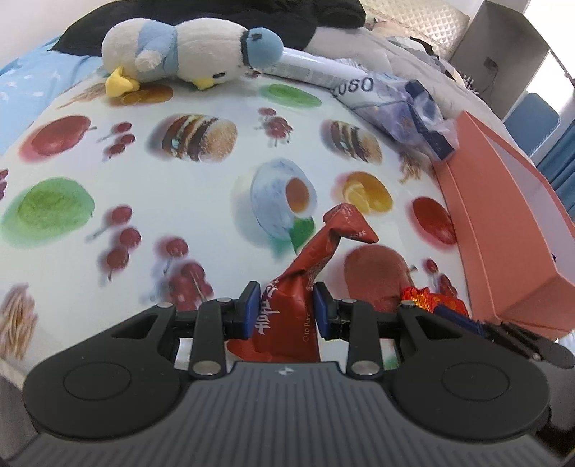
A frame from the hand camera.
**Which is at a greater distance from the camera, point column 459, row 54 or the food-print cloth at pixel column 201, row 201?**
point column 459, row 54

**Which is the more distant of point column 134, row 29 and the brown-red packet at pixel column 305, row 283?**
point column 134, row 29

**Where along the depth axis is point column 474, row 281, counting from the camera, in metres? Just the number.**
0.256

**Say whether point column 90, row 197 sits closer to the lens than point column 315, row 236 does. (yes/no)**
no

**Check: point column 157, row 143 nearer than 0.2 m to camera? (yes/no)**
no

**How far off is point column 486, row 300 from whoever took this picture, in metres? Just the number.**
0.228

